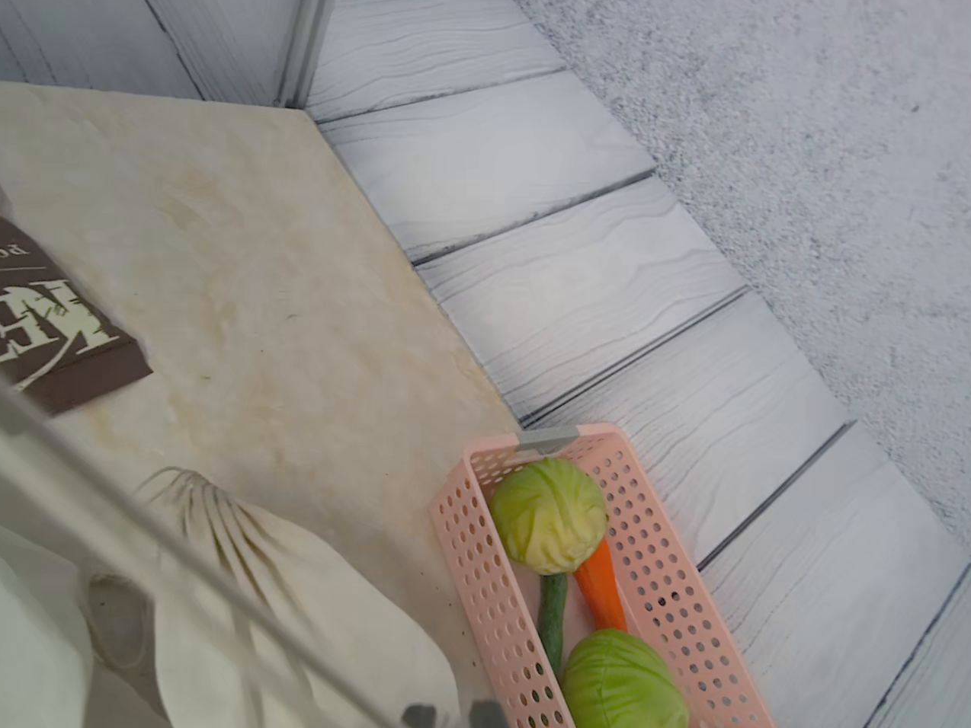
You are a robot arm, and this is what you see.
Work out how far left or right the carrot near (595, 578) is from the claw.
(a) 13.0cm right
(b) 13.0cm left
(a) 13.0cm right
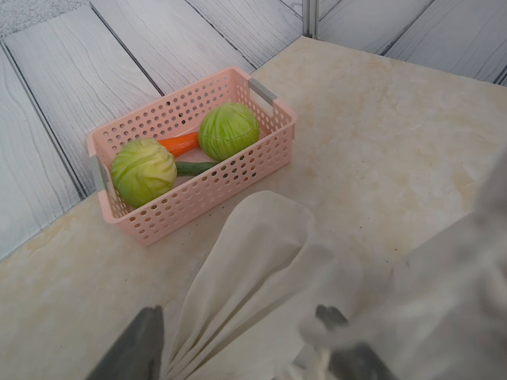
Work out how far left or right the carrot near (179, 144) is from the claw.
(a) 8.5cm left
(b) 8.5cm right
(a) 8.5cm left
